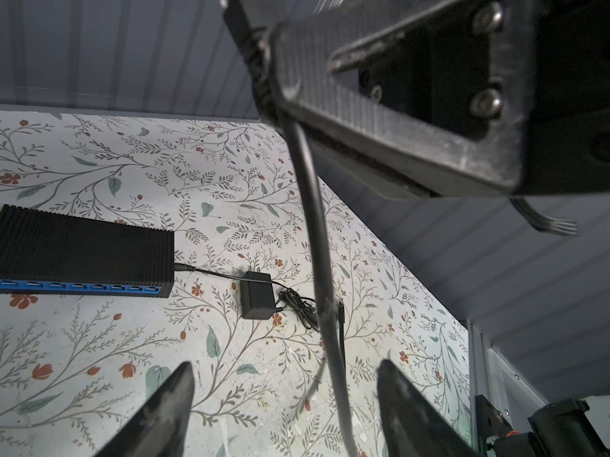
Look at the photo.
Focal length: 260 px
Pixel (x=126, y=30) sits 14.0in from the camera.
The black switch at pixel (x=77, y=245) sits 8.6in from the camera.
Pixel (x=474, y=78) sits 3.2in from the camera.
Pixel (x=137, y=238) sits 10.1in from the camera.
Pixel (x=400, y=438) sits 3.2in from the camera.
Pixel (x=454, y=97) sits 3.4in from the camera.
